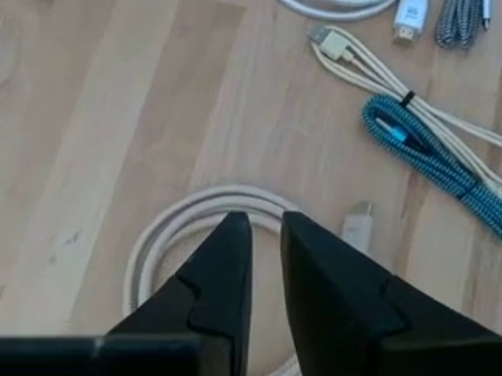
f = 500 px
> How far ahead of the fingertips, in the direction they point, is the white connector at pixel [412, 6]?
27 cm
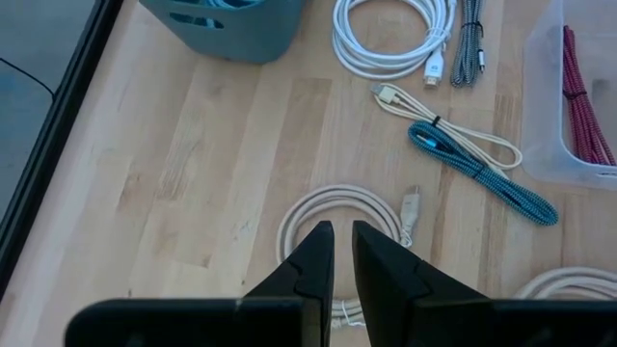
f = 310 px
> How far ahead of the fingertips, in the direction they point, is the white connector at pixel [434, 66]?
28 cm
